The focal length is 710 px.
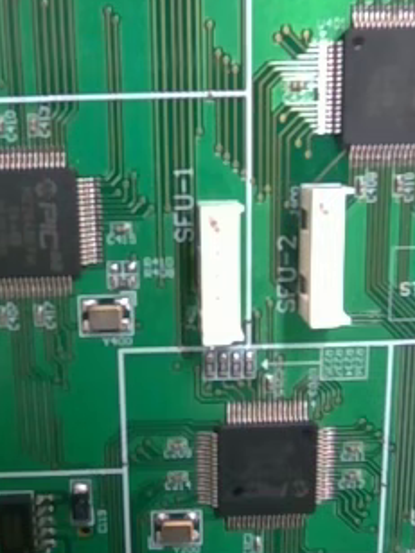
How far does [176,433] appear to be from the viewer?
69 millimetres

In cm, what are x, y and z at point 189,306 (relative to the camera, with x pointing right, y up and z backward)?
(-0.2, -0.3, -6.6)

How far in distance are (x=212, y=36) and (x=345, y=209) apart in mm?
19

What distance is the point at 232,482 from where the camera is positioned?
69mm

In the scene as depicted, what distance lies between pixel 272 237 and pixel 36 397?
0.027 metres

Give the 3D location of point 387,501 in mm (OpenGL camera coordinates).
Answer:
(18, -23, -72)

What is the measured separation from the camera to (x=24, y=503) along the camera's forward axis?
68 mm

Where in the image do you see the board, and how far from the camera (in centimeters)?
(167, 166), 6.4 centimeters

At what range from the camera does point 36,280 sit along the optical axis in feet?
0.211

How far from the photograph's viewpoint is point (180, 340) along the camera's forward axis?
2.64 inches

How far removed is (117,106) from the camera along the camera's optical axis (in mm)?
62

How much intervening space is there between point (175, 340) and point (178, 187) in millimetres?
14

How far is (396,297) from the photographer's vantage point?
68 millimetres

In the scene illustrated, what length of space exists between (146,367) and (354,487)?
0.081 ft

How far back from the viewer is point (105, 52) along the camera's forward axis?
6.1cm
